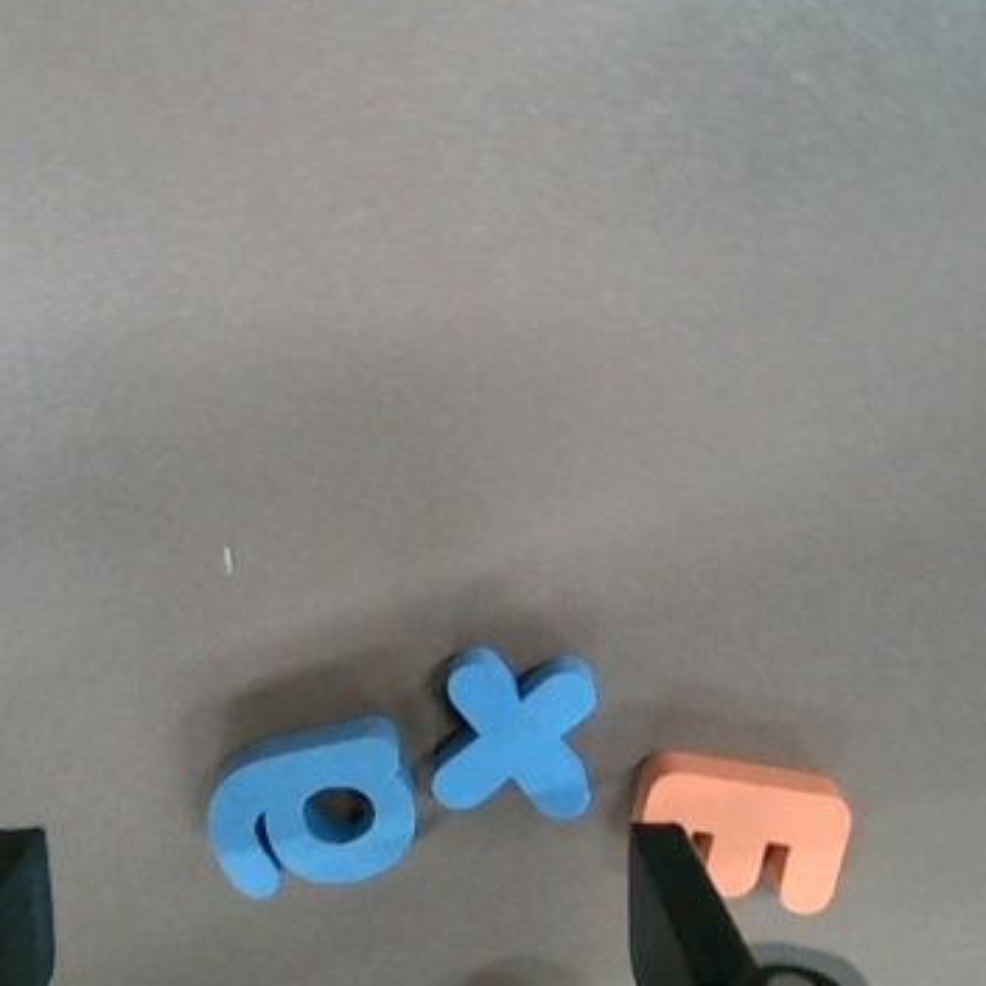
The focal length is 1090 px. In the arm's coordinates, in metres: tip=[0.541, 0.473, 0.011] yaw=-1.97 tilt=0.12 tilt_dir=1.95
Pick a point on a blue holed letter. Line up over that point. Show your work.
Blue holed letter: at (275, 824)
Where the gripper would land: (342, 835)
Offset right in the image ≈ -0.010 m
Offset up in the image ≈ 0.001 m
Image right, in the arm's axes = (cos(yaw), sin(yaw)) = (cos(-1.97), sin(-1.97)) = (-0.389, -0.921)
Image up, in the arm's axes = (-sin(yaw), cos(yaw)) = (0.921, -0.389)
Move = offset right · image right + offset up · image up = -0.010 · (-0.389, -0.921) + 0.001 · (0.921, -0.389) = (0.005, 0.009) m
Target = tip + move = (0.541, 0.473) + (0.005, 0.009) = (0.546, 0.482) m
Distance to move = √(0.005² + 0.009²) = 0.010 m
Lined up before the move (within 0.02 m)? 0.010 < 0.02, so yes
